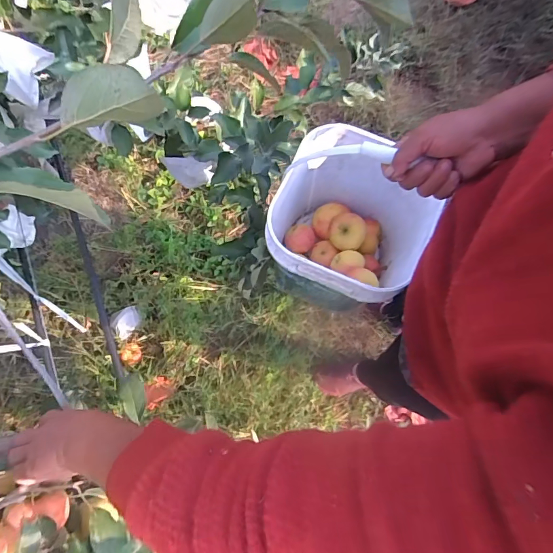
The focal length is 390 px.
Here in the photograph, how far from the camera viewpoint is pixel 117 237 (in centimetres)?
130.5

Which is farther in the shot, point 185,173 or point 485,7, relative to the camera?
point 485,7

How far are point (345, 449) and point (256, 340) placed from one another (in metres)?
1.012

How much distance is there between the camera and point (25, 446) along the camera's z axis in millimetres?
446

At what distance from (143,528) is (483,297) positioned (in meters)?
0.305

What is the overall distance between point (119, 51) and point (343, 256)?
0.532m

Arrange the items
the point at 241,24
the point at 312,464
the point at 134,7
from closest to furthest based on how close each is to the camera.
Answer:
the point at 312,464 < the point at 134,7 < the point at 241,24

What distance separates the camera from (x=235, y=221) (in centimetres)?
132.6

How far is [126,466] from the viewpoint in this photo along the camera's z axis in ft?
1.102

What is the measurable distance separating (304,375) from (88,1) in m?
1.049

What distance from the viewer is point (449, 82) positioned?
4.704 feet

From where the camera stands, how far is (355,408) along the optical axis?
1.226 metres

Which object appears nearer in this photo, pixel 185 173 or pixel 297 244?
pixel 297 244

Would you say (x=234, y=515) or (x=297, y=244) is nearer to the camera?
(x=234, y=515)

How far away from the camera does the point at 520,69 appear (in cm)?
141.3

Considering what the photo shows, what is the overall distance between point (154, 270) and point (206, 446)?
1.043 m

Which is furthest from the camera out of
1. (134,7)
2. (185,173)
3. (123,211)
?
(123,211)

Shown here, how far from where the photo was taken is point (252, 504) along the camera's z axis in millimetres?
228

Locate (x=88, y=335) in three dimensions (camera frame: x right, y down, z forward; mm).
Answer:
(-573, 181, 1184)

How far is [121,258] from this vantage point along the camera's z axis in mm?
1259

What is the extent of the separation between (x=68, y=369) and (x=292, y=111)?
94.3 cm

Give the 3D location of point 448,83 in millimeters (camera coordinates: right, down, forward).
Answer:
(635, -711, 1432)

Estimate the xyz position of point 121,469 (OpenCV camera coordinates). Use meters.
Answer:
(-0.136, 0.168, 0.339)
